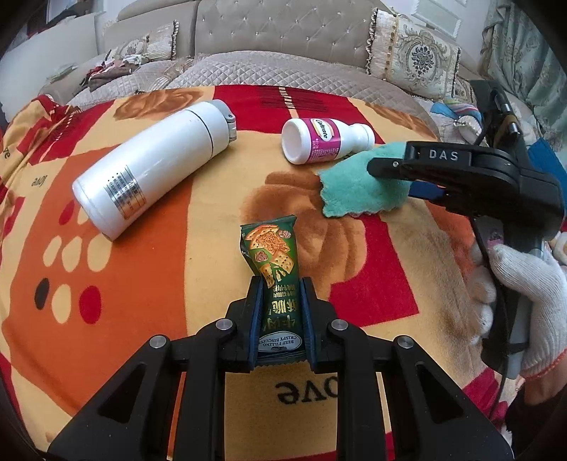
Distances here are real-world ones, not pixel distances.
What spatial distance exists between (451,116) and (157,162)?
1.417m

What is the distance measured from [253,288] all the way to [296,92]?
386 millimetres

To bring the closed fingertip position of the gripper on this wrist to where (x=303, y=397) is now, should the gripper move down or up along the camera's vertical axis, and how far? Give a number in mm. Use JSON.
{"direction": "down", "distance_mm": 72}

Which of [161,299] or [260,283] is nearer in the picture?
[260,283]

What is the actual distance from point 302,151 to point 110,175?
0.170 m

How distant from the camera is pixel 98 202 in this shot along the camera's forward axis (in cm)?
11.5

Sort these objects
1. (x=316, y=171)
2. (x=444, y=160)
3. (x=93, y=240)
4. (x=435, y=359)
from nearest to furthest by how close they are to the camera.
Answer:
(x=444, y=160), (x=435, y=359), (x=93, y=240), (x=316, y=171)

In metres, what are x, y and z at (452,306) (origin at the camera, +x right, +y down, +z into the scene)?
(0.164, 0.071, 0.151)

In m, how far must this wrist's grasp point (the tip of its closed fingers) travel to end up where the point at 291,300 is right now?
0.030

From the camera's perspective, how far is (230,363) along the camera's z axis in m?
0.065

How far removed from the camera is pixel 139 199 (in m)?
0.144

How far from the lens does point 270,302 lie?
3.95 inches

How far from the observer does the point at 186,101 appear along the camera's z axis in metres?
0.305

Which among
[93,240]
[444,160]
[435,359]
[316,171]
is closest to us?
[444,160]

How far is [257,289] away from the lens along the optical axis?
0.101 metres

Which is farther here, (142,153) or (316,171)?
(316,171)

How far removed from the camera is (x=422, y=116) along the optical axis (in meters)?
0.799

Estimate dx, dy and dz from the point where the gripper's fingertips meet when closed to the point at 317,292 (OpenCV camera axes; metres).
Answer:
(0.027, 0.009, 0.022)

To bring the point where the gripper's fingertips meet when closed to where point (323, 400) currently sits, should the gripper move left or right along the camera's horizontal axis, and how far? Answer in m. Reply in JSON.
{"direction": "right", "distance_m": 0.028}

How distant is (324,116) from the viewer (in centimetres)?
30.6

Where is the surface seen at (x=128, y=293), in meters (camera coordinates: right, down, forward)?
(-0.116, 0.047, 0.133)

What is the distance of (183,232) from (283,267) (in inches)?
3.97

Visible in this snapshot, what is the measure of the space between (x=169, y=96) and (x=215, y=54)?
1073mm

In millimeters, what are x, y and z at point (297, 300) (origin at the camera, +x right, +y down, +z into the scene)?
(8, 33, 101)

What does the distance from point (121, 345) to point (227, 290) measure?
95mm

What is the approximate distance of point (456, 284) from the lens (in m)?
0.164
